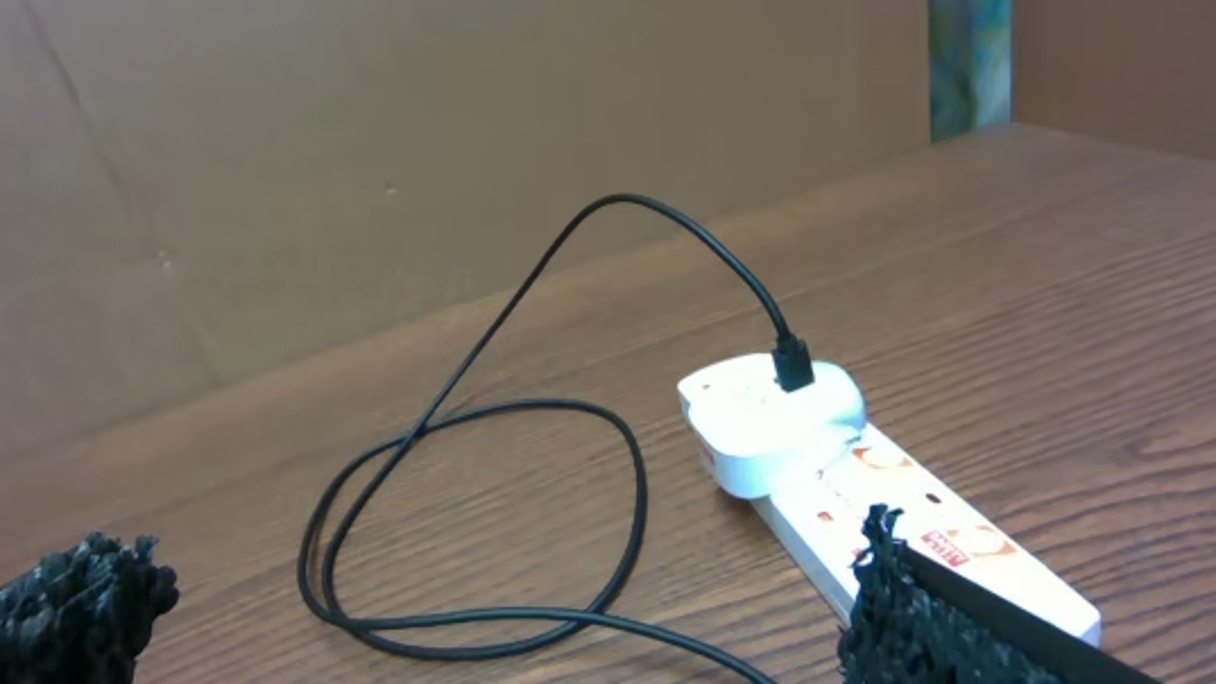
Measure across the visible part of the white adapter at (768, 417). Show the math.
Physical size ≈ 6.8 cm
Opposite edges: (703, 447), (852, 381)
Apparent size = sqrt((852 - 703)^2 + (447 - 381)^2) = 163 px
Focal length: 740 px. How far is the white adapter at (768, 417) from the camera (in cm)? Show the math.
Depth = focal length * physical size / apparent size = 740 * 6.8 / 163 = 30.9 cm
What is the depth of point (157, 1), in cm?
52.3
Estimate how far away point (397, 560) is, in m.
0.376
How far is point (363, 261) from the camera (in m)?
0.615
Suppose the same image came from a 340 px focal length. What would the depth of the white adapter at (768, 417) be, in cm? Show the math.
Depth = focal length * physical size / apparent size = 340 * 6.8 / 163 = 14.2 cm
